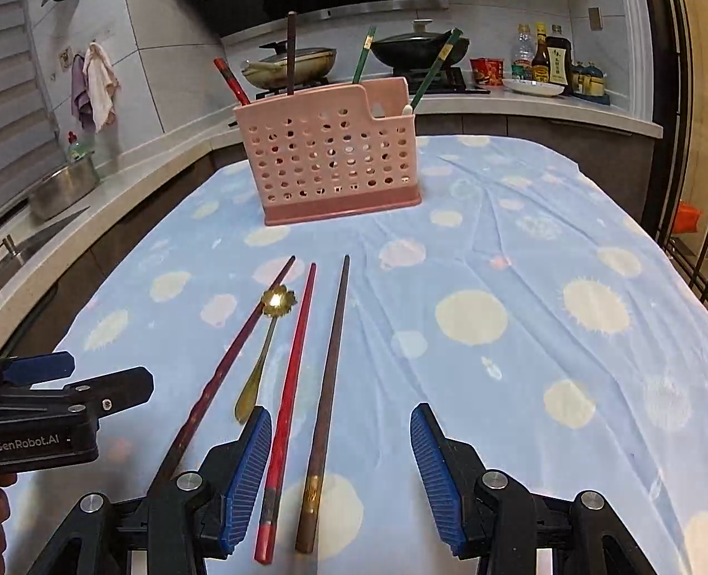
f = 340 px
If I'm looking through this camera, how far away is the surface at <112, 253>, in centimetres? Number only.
53.9
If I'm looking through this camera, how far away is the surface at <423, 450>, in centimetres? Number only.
10.1
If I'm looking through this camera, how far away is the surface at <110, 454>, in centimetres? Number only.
17.3
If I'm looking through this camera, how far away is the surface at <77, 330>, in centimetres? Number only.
30.2
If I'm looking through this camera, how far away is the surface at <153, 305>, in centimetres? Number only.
30.7
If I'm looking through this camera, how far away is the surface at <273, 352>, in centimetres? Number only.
23.3
